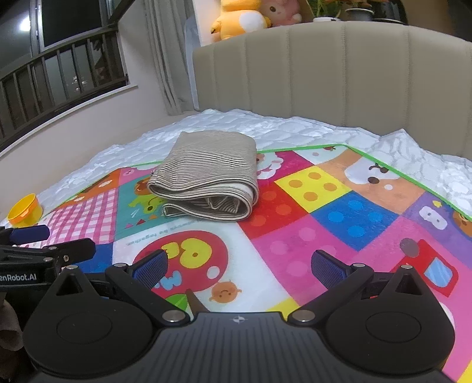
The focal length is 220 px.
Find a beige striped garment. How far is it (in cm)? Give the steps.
Location: (206, 179)
Edges: (153, 171), (257, 178)
Size in the image = √((257 − 153)² + (178 − 171)²) = 104 px
Real size ≈ 15.3 cm
Depth = focal length × real size ÷ size in the image = 220 × 15.3 ÷ 104 = 32.4 cm
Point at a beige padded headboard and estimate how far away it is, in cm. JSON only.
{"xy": [339, 73], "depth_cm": 47.5}
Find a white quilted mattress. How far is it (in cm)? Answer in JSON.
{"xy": [295, 129], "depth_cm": 56.3}
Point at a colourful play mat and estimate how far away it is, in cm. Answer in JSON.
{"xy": [339, 223], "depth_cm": 26.0}
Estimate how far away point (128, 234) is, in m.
0.303
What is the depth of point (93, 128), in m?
1.241
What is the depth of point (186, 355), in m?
0.041
